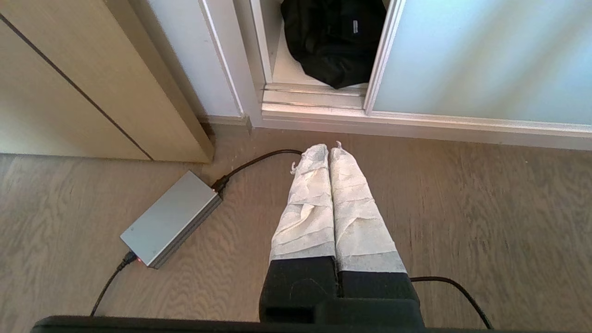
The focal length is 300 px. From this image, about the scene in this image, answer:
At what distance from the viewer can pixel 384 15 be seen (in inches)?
31.65

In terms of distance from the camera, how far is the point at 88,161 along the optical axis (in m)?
0.83

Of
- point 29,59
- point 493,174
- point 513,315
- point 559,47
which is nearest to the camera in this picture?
point 29,59

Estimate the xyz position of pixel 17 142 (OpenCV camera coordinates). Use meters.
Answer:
(-0.686, -0.070, 0.730)

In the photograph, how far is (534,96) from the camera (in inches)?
25.78

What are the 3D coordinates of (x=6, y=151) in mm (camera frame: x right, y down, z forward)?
(-773, -51, 792)

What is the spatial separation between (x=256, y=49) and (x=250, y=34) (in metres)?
0.06

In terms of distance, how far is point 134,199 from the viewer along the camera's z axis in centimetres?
77.5

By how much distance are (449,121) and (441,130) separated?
0.03m

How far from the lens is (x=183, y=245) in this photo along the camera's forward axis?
0.72m

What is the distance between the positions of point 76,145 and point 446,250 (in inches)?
36.23

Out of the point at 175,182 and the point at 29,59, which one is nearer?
the point at 29,59

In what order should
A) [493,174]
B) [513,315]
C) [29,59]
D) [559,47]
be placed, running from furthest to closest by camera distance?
[493,174], [513,315], [559,47], [29,59]

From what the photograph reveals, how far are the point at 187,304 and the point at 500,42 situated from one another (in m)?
0.82

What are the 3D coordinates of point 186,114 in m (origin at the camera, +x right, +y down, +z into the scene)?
(-0.224, -0.115, 0.605)

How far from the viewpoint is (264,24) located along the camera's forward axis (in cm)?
67.5

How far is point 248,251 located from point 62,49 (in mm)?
513

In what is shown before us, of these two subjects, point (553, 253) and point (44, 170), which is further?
point (44, 170)

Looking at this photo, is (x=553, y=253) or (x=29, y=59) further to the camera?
(x=553, y=253)

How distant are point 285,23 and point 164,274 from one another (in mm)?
700

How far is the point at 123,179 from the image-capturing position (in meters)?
0.80

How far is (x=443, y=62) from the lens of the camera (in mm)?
591

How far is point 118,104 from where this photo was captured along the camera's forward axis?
55.4 cm
